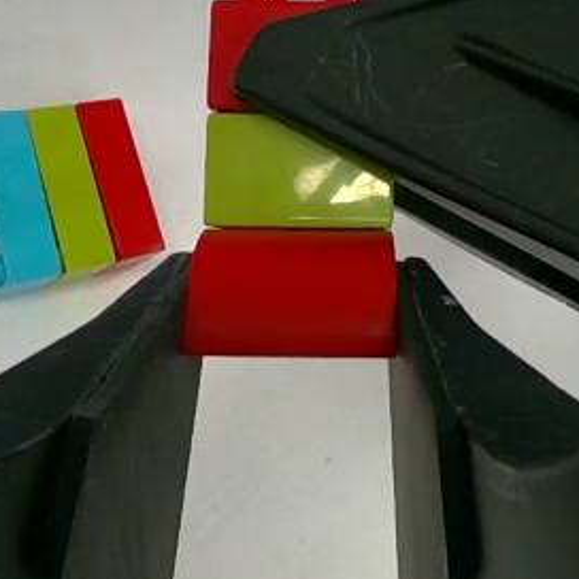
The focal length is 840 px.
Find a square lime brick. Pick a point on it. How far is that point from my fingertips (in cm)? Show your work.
Where the fingertips would meet: pixel (288, 276), depth ≈ 14.9 cm
Square lime brick: pixel (273, 177), depth ≈ 13.7 cm
Forward = object depth − fingertip depth = 13.7 − 14.9 = -1.2 cm
Right of the fingertips ≈ -0.2 cm
Down from the fingertips ≈ -1.8 cm
Distance = √(forward² + right² + down²) = √((-1.2)² + (-0.2)² + (-1.8)²) = 2.2 cm
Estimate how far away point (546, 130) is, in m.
0.127
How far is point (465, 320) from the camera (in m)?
0.112
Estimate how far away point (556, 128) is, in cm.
12.6
